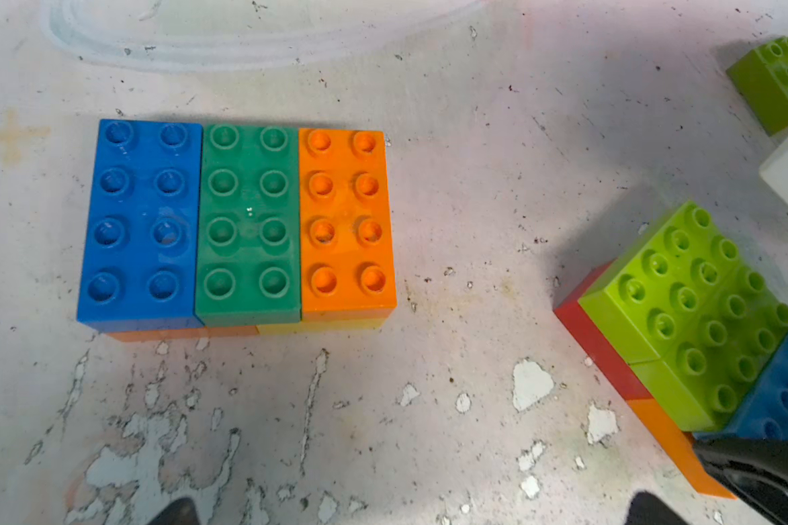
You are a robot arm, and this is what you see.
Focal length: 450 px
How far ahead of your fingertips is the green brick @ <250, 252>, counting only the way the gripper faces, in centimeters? 6.9
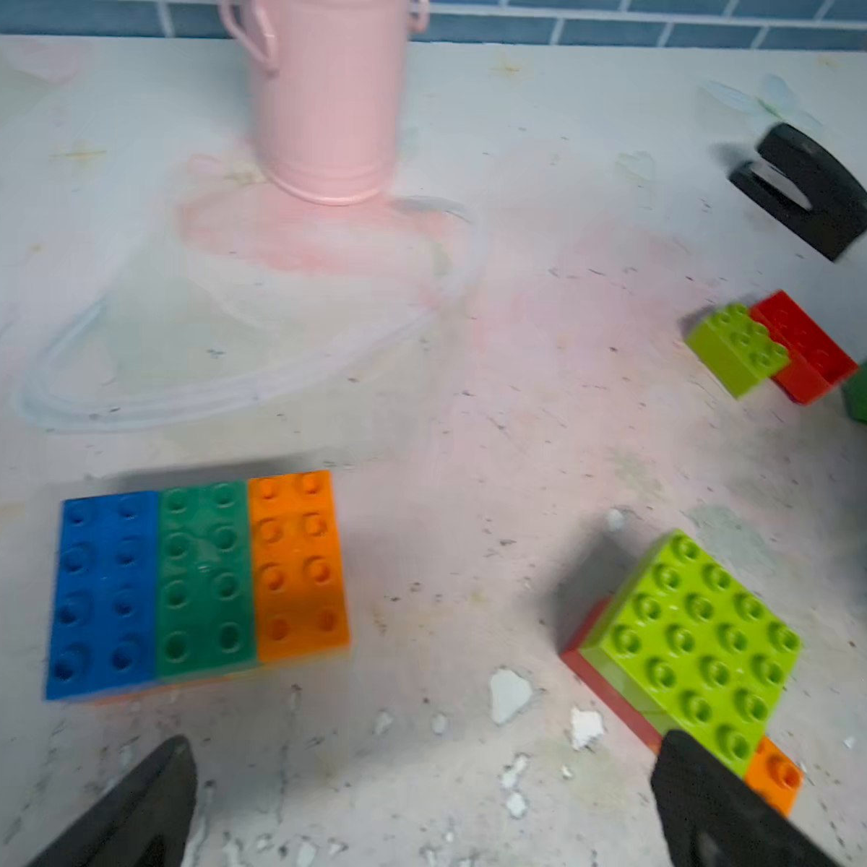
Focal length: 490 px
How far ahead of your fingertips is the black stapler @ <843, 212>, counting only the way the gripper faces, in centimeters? 32.5
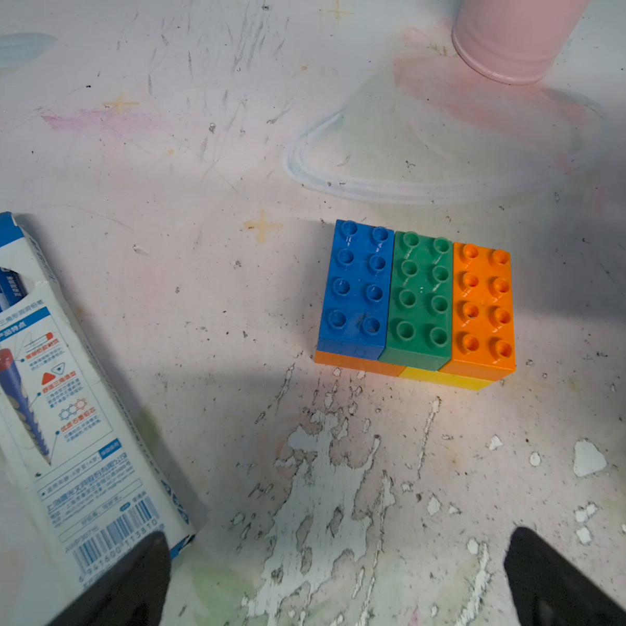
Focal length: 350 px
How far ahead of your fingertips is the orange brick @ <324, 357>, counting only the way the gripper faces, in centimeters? 10.1
